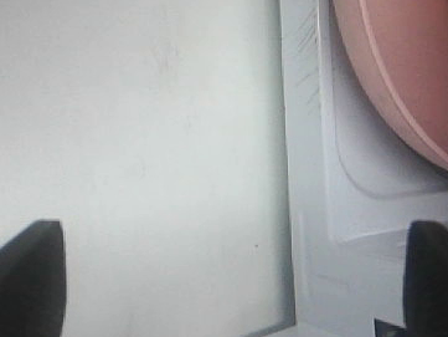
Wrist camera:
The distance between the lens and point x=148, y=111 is 29 centimeters.
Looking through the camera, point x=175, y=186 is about 29 centimeters away.
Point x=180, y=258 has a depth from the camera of 30 centimeters.
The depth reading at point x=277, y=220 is 32 centimeters.
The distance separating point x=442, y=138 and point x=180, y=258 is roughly 13 centimeters.
